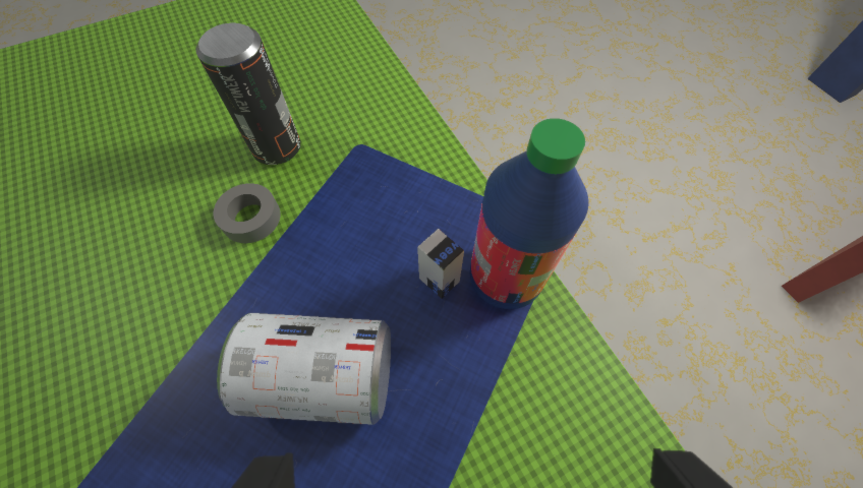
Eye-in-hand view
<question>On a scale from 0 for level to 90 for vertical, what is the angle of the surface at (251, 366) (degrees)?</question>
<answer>Approx. 15 deg</answer>
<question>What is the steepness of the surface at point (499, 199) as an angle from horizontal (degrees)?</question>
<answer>Approx. 59 deg</answer>
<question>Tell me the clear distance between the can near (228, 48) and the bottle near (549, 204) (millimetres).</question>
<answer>Approx. 223 mm</answer>
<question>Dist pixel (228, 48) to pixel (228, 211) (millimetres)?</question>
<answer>Approx. 147 mm</answer>
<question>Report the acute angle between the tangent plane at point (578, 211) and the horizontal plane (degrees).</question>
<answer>Approx. 59 deg</answer>
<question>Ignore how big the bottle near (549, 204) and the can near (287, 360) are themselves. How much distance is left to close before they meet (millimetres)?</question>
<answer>Approx. 87 mm</answer>
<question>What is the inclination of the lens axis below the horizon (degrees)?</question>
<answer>Approx. 62 deg</answer>
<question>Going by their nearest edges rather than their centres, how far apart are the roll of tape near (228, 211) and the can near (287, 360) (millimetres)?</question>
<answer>Approx. 95 mm</answer>
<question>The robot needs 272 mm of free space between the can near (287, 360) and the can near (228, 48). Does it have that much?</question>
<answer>No</answer>
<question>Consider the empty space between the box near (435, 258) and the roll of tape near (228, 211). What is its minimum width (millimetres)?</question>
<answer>Approx. 153 mm</answer>
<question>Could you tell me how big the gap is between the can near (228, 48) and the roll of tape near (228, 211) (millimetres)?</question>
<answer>Approx. 35 mm</answer>
